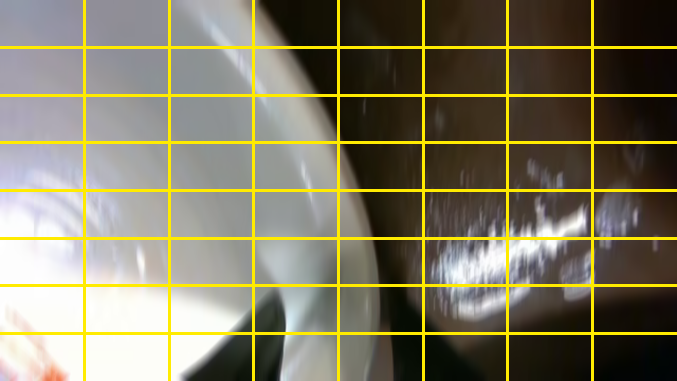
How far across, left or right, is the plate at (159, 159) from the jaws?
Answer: left by 4.3cm
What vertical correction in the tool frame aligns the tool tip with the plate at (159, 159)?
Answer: up by 4.3cm
